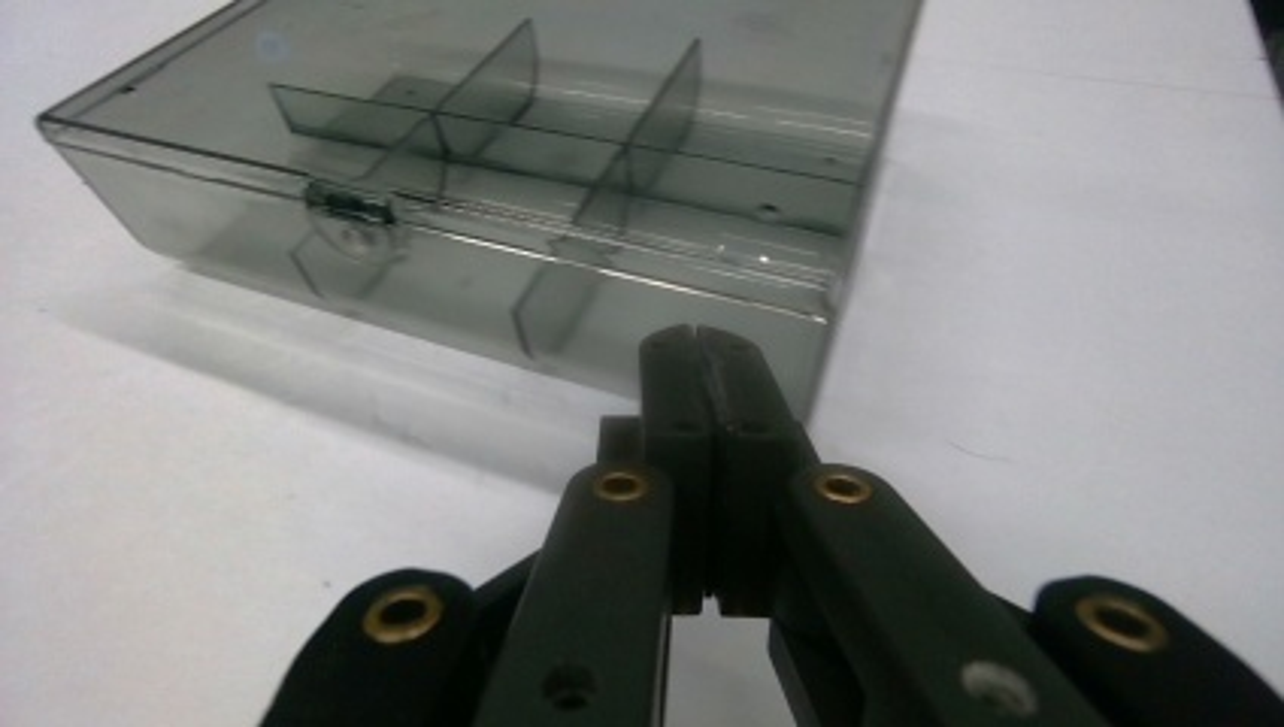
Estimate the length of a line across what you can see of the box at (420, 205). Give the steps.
Real span ≈ 19.8 cm
Edge pixels: (110, 205), (861, 205)
Span in the image = 861 - 110 = 751 px
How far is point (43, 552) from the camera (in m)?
0.136
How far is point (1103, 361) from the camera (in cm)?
15.3
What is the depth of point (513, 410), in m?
0.153
